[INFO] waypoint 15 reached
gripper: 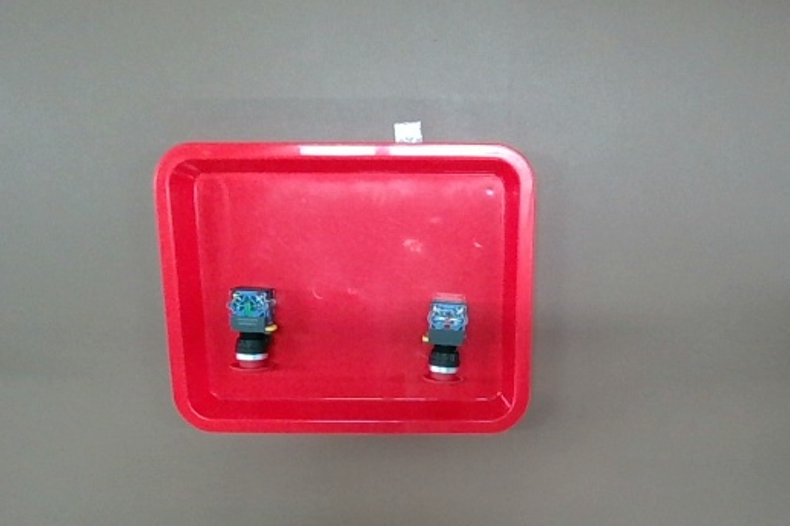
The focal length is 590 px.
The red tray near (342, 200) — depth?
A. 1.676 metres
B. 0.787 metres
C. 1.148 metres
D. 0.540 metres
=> D.
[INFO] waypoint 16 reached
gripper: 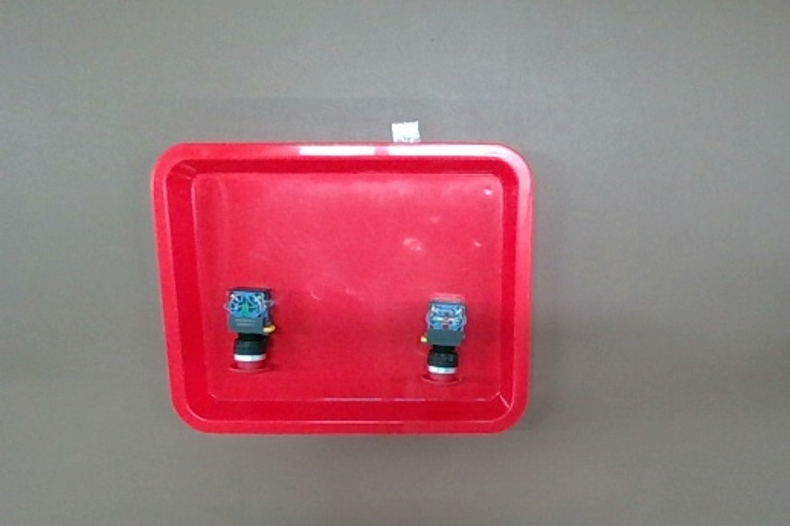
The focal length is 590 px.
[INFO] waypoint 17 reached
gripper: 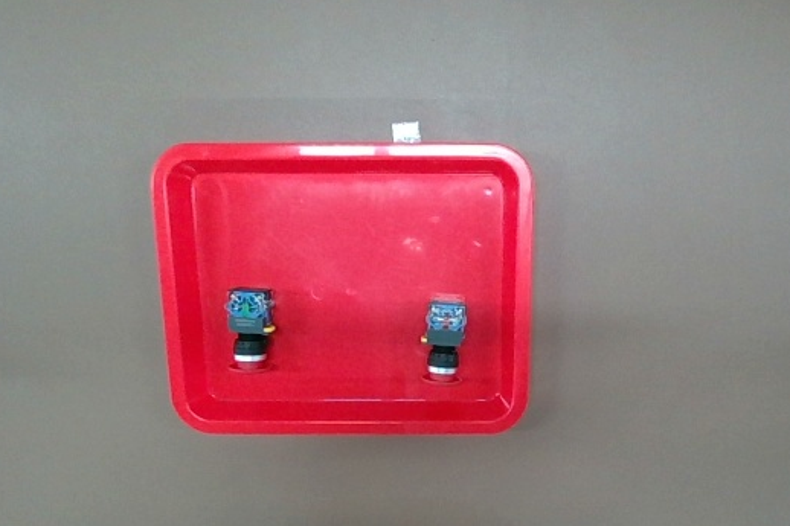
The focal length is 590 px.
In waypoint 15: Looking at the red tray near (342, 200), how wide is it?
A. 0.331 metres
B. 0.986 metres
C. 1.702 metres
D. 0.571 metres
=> A.
